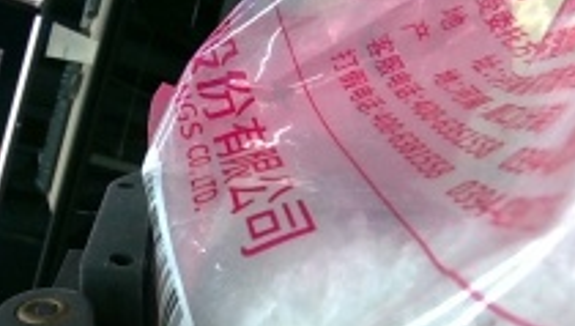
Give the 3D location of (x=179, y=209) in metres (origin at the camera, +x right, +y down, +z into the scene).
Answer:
(-0.017, 0.007, 0.092)

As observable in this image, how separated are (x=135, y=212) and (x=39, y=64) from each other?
163.3 cm

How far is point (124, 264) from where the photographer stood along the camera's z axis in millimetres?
87

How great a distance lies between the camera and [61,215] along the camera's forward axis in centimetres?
112.6

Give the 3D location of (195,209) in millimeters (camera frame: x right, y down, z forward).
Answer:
(-14, 7, 91)

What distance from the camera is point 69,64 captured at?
4.717ft

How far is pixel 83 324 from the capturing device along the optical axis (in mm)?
70

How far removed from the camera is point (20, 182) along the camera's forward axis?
1.567 metres

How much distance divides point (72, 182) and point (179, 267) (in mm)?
1136

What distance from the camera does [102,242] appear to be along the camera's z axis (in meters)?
0.090

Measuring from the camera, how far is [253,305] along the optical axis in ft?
0.248

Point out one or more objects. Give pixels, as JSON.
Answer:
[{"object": "bag", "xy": [472, 234]}]

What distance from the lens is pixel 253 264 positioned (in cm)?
8.0
